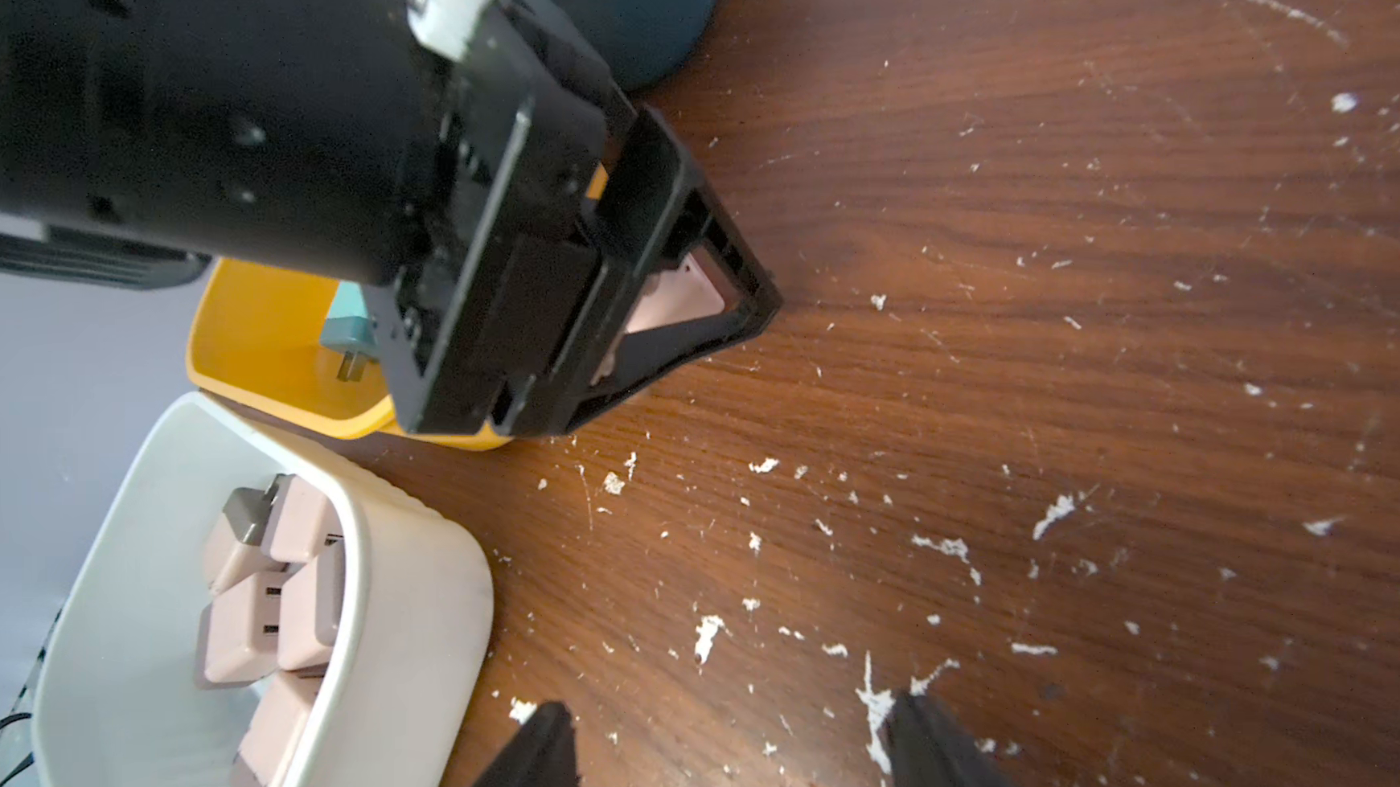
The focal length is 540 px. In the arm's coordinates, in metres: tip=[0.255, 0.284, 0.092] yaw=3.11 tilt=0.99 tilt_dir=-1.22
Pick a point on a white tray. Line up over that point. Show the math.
White tray: pixel (419, 608)
Spot straight below the gripper: (844, 717)
Gap right in the image ≈ -0.134 m
Gap up in the image ≈ 0.029 m
Image right, in the arm's axes = (cos(yaw), sin(yaw)) = (cos(3.11), sin(3.11)) = (-1.000, 0.032)
Image up, in the arm's axes = (-sin(yaw), cos(yaw)) = (-0.032, -1.000)
Move = gap right × image right + gap up × image up = -0.134 × (-1.000, 0.032) + 0.029 × (-0.032, -1.000) = (0.133, -0.033) m
Goal = tip + move = (0.255, 0.284) + (0.133, -0.033) = (0.388, 0.251) m
Length of the move = √(0.133² + (-0.033)²) = 0.137 m
Already lined up (within 0.02 m)? 0.137 ≥ 0.02, so no
